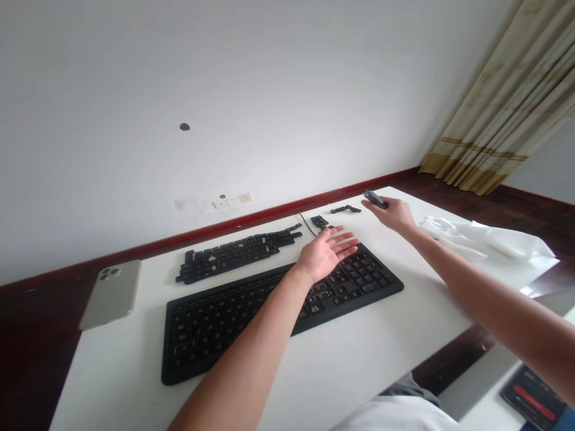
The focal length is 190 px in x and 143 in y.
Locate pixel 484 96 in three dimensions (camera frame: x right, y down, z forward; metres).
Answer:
(1.605, -1.272, 1.430)

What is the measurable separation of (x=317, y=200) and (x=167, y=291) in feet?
4.856

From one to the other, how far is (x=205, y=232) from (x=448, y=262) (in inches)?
54.04

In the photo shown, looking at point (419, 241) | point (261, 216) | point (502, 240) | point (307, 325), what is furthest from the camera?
point (261, 216)

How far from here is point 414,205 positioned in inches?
22.49

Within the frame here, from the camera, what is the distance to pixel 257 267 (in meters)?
0.413

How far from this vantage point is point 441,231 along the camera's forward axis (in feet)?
1.499

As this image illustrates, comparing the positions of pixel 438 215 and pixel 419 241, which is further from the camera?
pixel 438 215

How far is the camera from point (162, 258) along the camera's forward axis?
1.538 ft

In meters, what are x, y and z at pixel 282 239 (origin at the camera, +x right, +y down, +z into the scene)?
(-0.012, 0.080, 0.479)

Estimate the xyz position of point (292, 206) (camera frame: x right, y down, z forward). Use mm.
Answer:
(43, -96, 1558)

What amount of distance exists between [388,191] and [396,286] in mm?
452

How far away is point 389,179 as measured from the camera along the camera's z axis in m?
2.126

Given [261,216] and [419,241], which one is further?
[261,216]

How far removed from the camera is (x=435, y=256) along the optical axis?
333 mm

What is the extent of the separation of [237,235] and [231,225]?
93.4cm

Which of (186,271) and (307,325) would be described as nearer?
(307,325)

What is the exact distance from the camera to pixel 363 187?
6.641 feet

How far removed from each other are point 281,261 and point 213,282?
0.150 metres

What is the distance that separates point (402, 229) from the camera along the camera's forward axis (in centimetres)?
38.1

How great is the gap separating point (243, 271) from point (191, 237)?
1076 millimetres

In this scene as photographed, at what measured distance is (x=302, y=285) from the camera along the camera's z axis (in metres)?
0.316

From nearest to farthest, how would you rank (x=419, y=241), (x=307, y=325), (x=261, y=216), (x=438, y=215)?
(x=307, y=325), (x=419, y=241), (x=438, y=215), (x=261, y=216)
